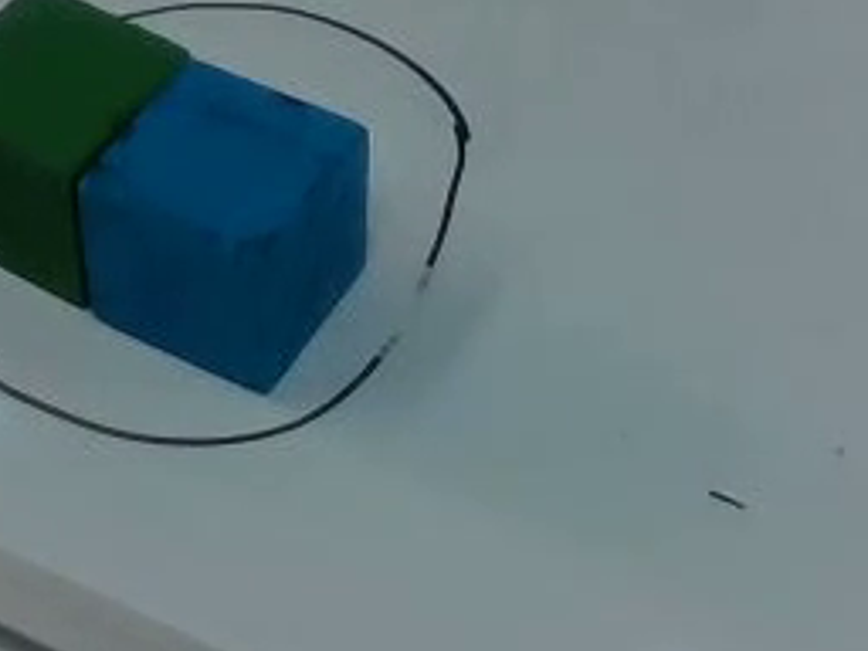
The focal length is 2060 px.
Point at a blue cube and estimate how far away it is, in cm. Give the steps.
Pixel: (228, 198)
Edges: (164, 351), (281, 94)
Size in pixels = sqrt((281 - 164)**2 + (351 - 94)**2) = 282 px
Real size ~ 6.6 cm
Distance = focal length * real size / size in pixels = 2060 * 6.6 / 282 = 48.2 cm
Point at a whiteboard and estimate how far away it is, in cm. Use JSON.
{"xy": [771, 527], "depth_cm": 46.1}
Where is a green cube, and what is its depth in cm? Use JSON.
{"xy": [55, 76], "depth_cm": 48.9}
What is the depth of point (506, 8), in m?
0.578
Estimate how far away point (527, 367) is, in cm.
49.2
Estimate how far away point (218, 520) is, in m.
0.465
